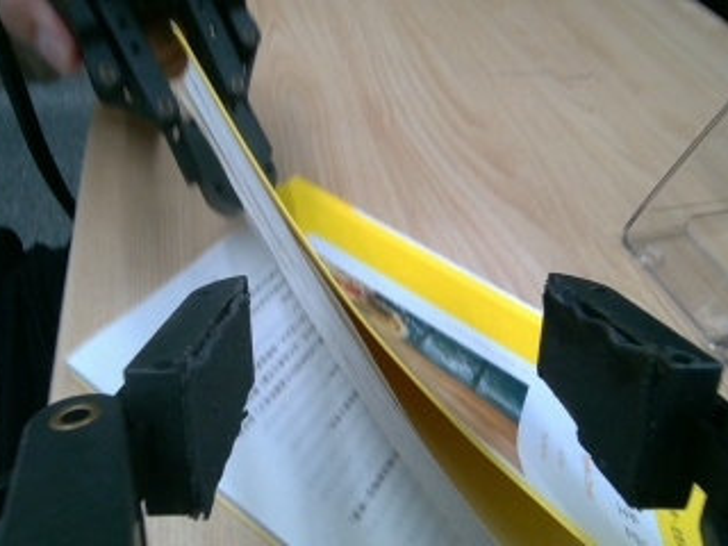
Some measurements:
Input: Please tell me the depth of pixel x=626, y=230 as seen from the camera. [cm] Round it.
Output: 28 cm
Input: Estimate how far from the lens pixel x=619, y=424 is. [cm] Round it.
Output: 7 cm
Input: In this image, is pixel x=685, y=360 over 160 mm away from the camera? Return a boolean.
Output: false
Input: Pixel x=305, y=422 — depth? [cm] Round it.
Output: 20 cm
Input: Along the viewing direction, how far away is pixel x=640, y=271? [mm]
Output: 277 mm
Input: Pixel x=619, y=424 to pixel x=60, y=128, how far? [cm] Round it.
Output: 146 cm
